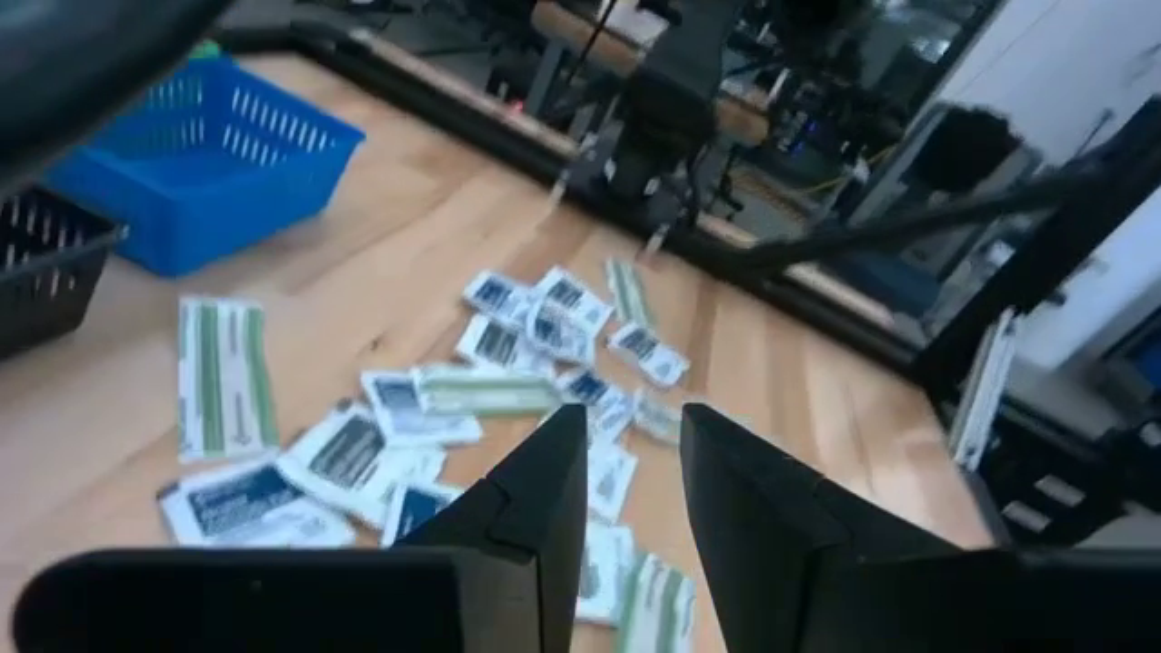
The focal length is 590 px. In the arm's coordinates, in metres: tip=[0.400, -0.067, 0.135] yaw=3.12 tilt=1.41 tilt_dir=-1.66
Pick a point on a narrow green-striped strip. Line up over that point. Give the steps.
Narrow green-striped strip: pixel (256, 345)
Spot straight below the gripper: below the image
Offset right in the image ≈ -0.125 m
Offset up in the image ≈ 0.147 m
Image right, in the arm's axes = (cos(yaw), sin(yaw)) = (cos(3.12), sin(3.12)) = (-1.000, 0.022)
Image up, in the arm's axes = (-sin(yaw), cos(yaw)) = (-0.022, -1.000)
Move = offset right × image right + offset up × image up = -0.125 × (-1.000, 0.022) + 0.147 × (-0.022, -1.000) = (0.122, -0.150) m
Goal = tip + move = (0.400, -0.067) + (0.122, -0.150) = (0.522, -0.217) m
Distance to move = √(0.122² + (-0.150)²) = 0.193 m
Already lined up (within 0.02 m)? 0.193 ≥ 0.02, so no
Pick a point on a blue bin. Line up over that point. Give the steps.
Blue bin: pixel (214, 164)
Spot straight below the gripper: below the image
Offset right in the image ≈ -0.220 m
Offset up in the image ≈ 0.289 m
Image right, in the arm's axes = (cos(yaw), sin(yaw)) = (cos(3.12), sin(3.12)) = (-1.000, 0.022)
Image up, in the arm's axes = (-sin(yaw), cos(yaw)) = (-0.022, -1.000)
Move = offset right × image right + offset up × image up = -0.220 × (-1.000, 0.022) + 0.289 × (-0.022, -1.000) = (0.214, -0.294) m
Goal = tip + move = (0.400, -0.067) + (0.214, -0.294) = (0.614, -0.361) m
Distance to move = √(0.214² + (-0.294)²) = 0.364 m
Already lined up (within 0.02 m)? 0.364 ≥ 0.02, so no
